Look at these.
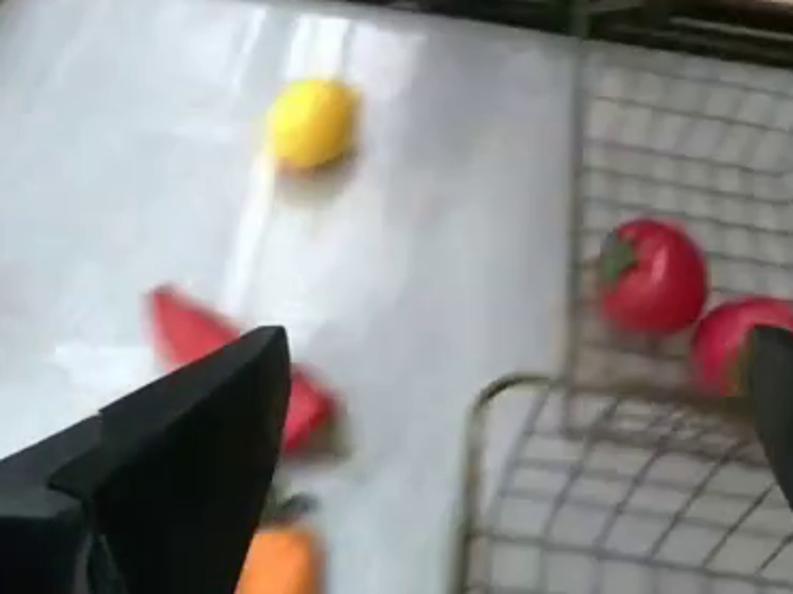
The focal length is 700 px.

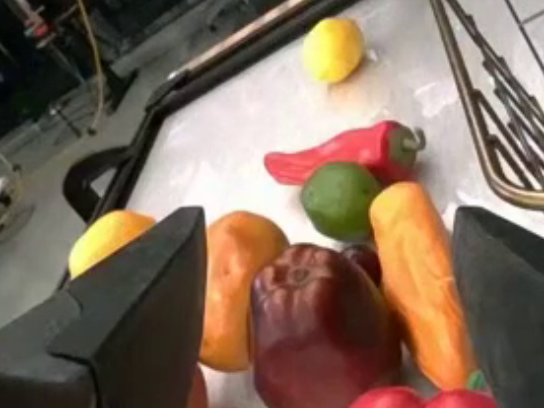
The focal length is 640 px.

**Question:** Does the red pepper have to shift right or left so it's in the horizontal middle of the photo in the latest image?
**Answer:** left

